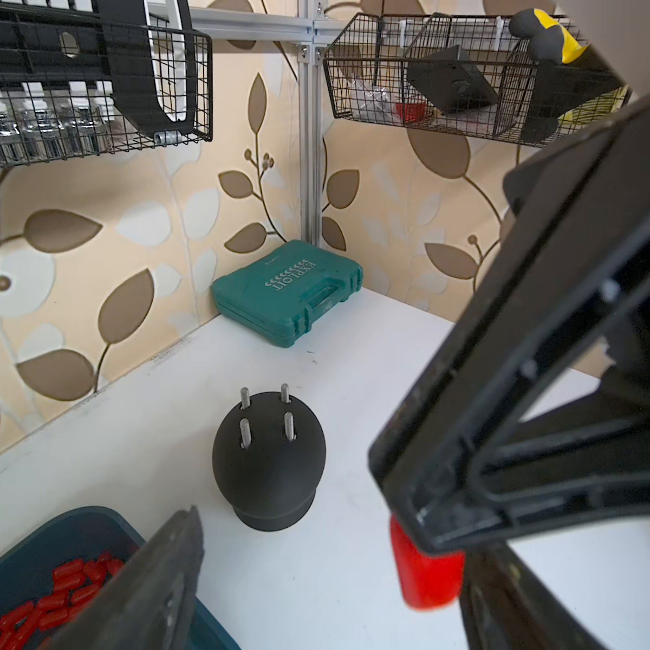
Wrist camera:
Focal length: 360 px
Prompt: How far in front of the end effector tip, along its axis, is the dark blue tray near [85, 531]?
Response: 15.9 cm

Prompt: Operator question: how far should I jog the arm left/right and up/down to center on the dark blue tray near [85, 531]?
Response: Left 22.8 cm, then down 22.9 cm

